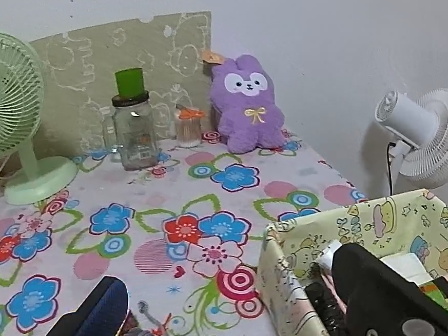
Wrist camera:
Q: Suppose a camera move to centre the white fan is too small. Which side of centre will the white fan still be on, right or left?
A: Right.
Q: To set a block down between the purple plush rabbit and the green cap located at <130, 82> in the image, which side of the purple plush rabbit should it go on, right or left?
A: Left.
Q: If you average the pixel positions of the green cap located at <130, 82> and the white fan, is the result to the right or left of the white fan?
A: Left.
